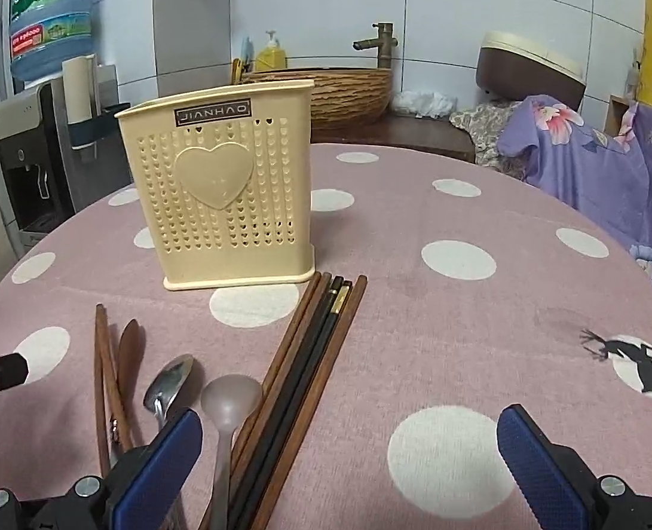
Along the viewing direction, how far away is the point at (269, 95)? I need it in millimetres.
219mm
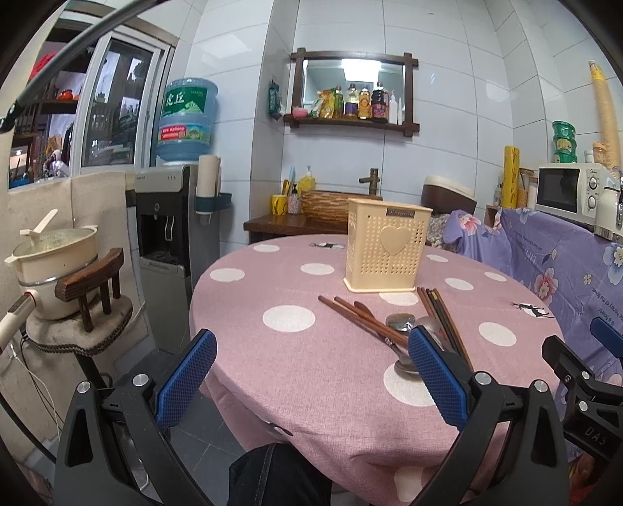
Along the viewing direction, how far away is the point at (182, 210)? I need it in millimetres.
810mm
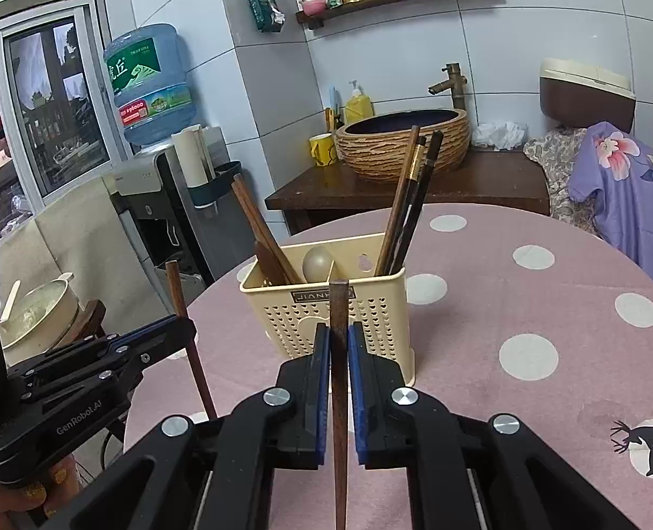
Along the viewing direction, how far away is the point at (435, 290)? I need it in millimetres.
449mm
